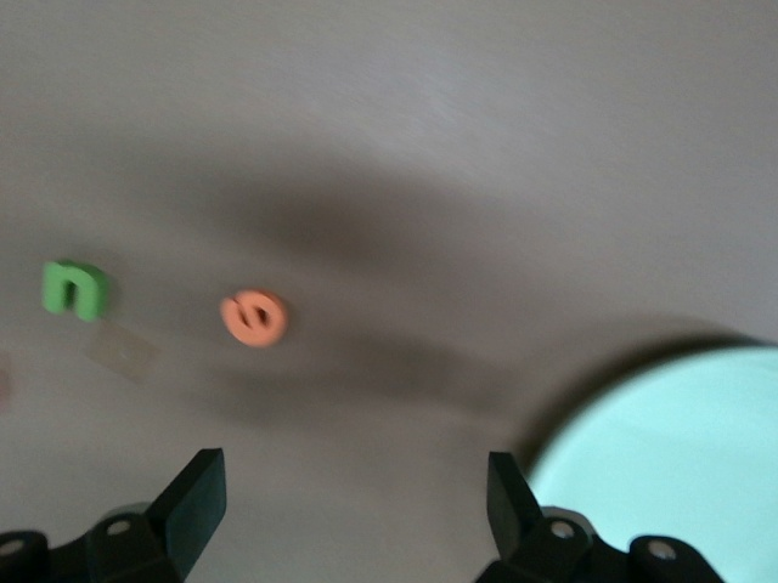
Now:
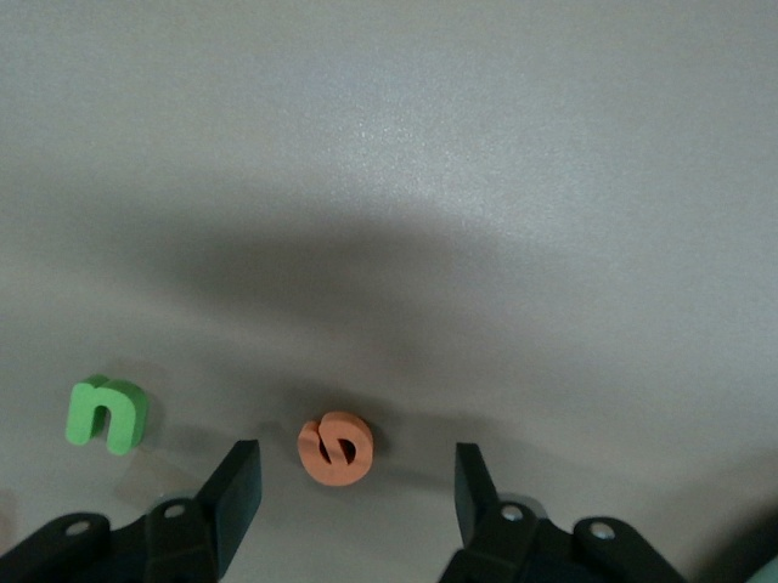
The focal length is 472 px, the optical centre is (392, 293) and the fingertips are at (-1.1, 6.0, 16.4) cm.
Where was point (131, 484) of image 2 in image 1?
[98, 346]
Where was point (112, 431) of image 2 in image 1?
[80, 303]
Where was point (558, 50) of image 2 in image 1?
out of view
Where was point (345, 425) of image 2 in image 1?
[261, 298]
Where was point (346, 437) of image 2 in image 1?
[261, 306]
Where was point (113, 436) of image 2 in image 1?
[81, 307]
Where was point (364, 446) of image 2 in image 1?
[275, 314]
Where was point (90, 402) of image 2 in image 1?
[61, 278]
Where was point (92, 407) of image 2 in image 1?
[63, 282]
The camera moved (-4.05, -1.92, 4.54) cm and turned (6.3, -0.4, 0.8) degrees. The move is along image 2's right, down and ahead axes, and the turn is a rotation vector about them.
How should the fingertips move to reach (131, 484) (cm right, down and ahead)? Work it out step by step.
Match in image 1: (98, 346)
Lens distortion: small
With the camera's turn undone = (98, 346) rotated by (-6.3, 0.4, -0.8) degrees = (98, 403)
Shift in y = 403 − 484 = -81 px
Pixels from centre = 403 − 293 = 110 px
Depth = (focal length × move down − pixels from centre × move ahead) ÷ shift = (472 × (-1.92) − 110 × 4.54) ÷ (-81) = (-906.24 − 499.4) ÷ (-81) = -1405.64 ÷ (-81) = 17.4 cm
Right of the camera ≈ -9.8 cm
Down from the camera ≈ 7.1 cm
Offset = (right, down, depth) − fingertips = (-9.8, 7.1, 17.4) − (-1.1, 6.0, 16.4) = (-8.7, 1.1, 1.0) cm
Would the fingertips close on that exact spot? no
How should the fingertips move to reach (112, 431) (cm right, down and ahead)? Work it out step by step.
Match in image 1: (80, 303)
Lens distortion: small
With the camera's turn undone = (80, 303) rotated by (-6.3, 0.4, -0.8) degrees = (82, 359)
Shift in y = 359 − 431 = -72 px
Pixels from centre = 359 − 293 = 66 px
Depth = (focal length × move down − pixels from centre × move ahead) ÷ shift = (472 × (-1.92) − 66 × 4.54) ÷ (-72) = (-906.24 − 299.64) ÷ (-72) = -1205.88 ÷ (-72) = 16.7 cm
Right of the camera ≈ -10.0 cm
Down from the camera ≈ 5.0 cm
Offset = (right, down, depth) − fingertips = (-10.0, 5.0, 16.7) − (-1.1, 6.0, 16.4) = (-8.9, -1.0, 0.3) cm
Would the fingertips close on that exact spot? no
